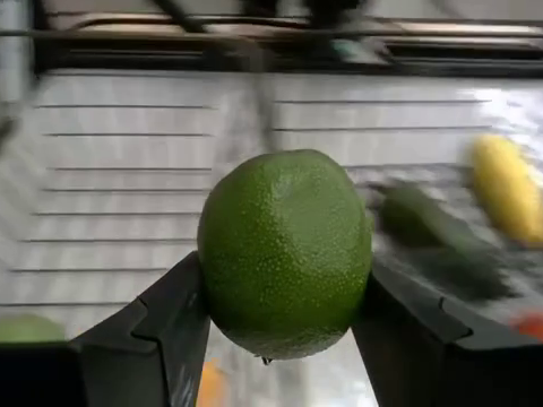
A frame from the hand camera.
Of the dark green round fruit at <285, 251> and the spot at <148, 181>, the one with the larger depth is the spot at <148, 181>.
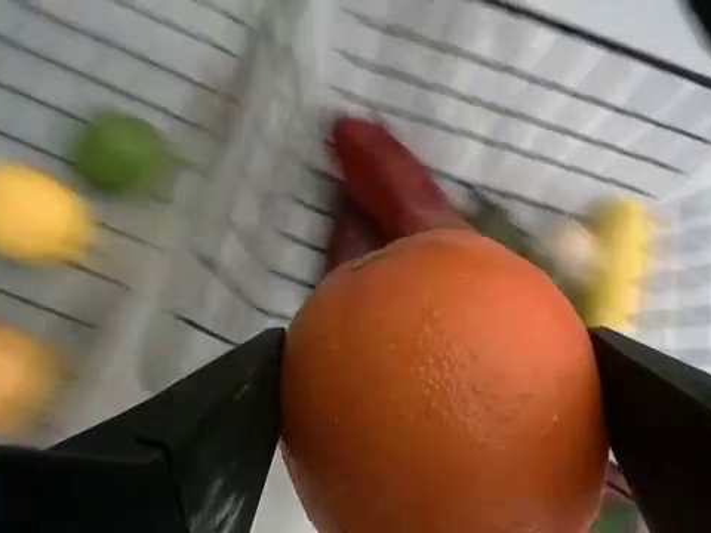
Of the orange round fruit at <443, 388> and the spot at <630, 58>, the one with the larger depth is the spot at <630, 58>.
